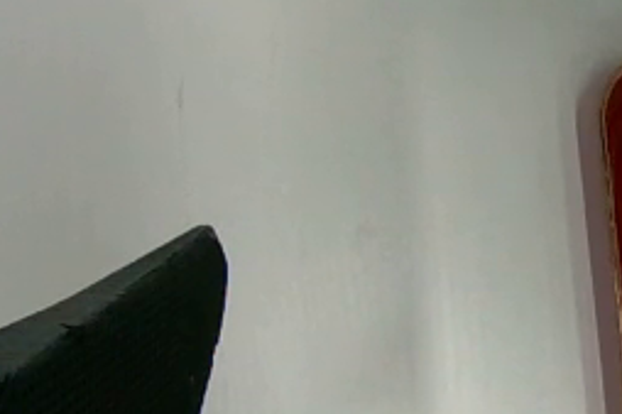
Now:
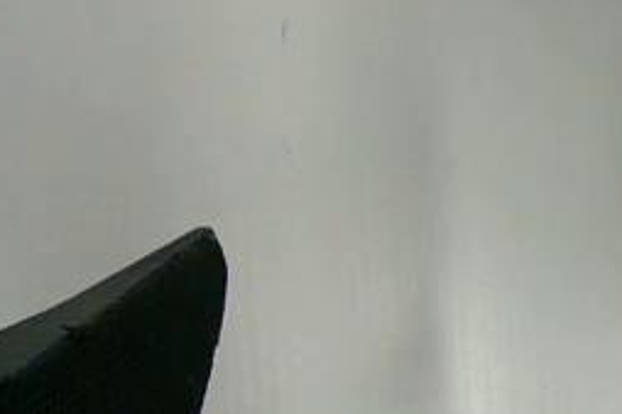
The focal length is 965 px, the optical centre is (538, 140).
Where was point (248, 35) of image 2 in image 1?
[141, 102]
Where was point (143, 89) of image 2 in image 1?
[28, 167]
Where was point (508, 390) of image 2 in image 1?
out of view
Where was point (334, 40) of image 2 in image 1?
[234, 103]
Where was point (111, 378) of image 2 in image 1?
on the gripper
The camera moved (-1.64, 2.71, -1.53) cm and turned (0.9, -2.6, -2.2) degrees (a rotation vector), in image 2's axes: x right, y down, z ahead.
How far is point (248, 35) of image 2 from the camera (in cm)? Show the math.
Same point in image 1: (141, 102)
Lens distortion: small
Without the rotation = (141, 102) rotated by (-0.9, 2.6, 2.2) degrees = (193, 104)
Disparity in y = 104 - 35 = 69 px
Pixels from centre = 104 - 140 = -36 px
Depth = (focal length * move down - pixels from centre * move ahead) / disparity = (965 * 2.71 - (-36) * (-1.53)) / 69 = (2615.15 - 55.08) / 69 = 2560.07 / 69 = 37.1 cm
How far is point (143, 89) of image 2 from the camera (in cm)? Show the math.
Same point in image 1: (28, 167)
Lens distortion: small
Without the rotation = (28, 167) rotated by (-0.9, 2.6, 2.2) degrees = (82, 163)
Disparity in y = 163 - 89 = 74 px
Pixels from centre = 163 - 140 = 23 px
Depth = (focal length * move down - pixels from centre * move ahead) / disparity = (965 * 2.71 - 23 * (-1.53)) / 74 = (2615.15 - (-35.19)) / 74 = 2650.34 / 74 = 35.8 cm
